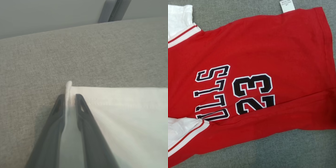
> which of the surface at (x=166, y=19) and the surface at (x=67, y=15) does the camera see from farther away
The surface at (x=67, y=15).
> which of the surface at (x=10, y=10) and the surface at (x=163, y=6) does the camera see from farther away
The surface at (x=163, y=6).
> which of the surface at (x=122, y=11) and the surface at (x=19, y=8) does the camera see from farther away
The surface at (x=122, y=11).
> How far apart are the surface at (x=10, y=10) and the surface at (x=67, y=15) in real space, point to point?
6.5 inches.
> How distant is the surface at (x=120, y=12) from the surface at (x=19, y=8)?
16.0 inches.
